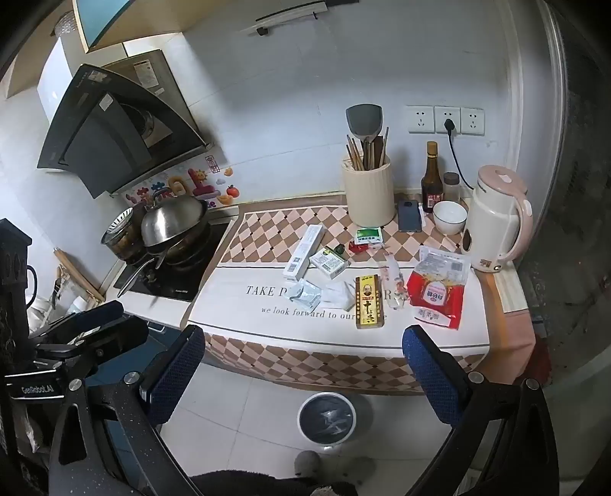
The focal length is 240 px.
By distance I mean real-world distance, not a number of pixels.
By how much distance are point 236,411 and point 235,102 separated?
4.928 feet

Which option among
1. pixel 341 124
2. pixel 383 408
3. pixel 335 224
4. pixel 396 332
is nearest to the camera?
pixel 396 332

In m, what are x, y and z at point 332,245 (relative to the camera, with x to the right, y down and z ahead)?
(0.085, -0.042, 0.715)

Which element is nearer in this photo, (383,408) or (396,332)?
(396,332)

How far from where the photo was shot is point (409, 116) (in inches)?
22.01

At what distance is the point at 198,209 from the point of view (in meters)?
0.80

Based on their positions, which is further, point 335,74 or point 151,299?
point 151,299

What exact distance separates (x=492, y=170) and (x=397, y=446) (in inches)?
46.58

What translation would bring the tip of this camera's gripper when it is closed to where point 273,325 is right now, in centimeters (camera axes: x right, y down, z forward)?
(-8.0, 13.0, 45.2)

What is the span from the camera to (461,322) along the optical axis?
0.44 m

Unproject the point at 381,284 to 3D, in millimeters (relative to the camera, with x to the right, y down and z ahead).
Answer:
(194, 62, 575)

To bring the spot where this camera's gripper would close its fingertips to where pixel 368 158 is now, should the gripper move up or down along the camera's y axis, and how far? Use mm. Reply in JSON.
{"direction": "up", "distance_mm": 305}

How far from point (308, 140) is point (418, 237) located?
1.524ft

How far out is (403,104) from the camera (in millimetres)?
535

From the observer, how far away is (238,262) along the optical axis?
0.79m

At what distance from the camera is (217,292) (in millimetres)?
716

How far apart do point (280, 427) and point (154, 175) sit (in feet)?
4.74

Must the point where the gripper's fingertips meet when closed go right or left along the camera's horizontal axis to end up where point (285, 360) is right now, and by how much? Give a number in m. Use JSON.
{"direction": "left", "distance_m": 0.053}

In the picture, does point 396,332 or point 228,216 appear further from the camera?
point 228,216

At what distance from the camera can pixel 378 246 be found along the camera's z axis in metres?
0.66

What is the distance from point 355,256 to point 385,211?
171mm

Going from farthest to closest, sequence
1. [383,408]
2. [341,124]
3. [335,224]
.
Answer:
[383,408] > [335,224] > [341,124]

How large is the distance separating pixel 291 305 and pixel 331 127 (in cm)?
54.7

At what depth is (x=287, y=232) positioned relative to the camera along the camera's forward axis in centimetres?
81.7

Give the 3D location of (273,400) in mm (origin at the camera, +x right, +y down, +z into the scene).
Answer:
(-176, 784, 1141)

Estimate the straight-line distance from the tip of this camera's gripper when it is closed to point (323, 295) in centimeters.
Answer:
48.0

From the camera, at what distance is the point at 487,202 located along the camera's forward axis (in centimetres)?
38.8
